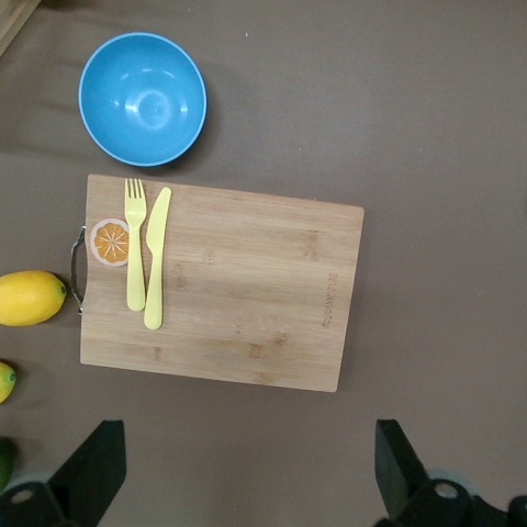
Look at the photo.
Q1. Is the yellow fork at [136, 209] positioned to the left or right of the gripper in this frame?
A. right
B. left
A1. B. left

Q2. Ignoring left-right and up-down, how far ahead of the fingers along the gripper's axis is the bamboo cutting board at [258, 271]?
A. 18.4cm
B. 35.6cm
A2. B. 35.6cm

Q3. Should you shift left or right to be lined up with the blue bowl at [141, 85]?
A. left
B. right
A3. A. left

Q4. wrist camera: gripper needs up or down to point at the blue bowl?
A. up
B. down
A4. A. up

Q5. Tell me if the tool tip is pointed at the bamboo cutting board with no more than 4.6cm of miss.
A. Yes
B. No
A5. A. Yes

Q6. How much do the fingers need to go left or right to get in line with the orange at [110, 233]?
A. left: 19.0cm
B. right: 19.0cm
A6. A. left: 19.0cm

Q7. Along the line the hand is pointing, how far ahead of the fingertips does the yellow fork at [136, 209] lie?
A. 56.2cm
B. 34.4cm
C. 21.1cm
A7. B. 34.4cm

Q8. The blue bowl: how far in front of the fingers, along the direction the hand points?
A. 33.8cm
B. 68.1cm
C. 8.3cm
D. 16.8cm
A8. A. 33.8cm

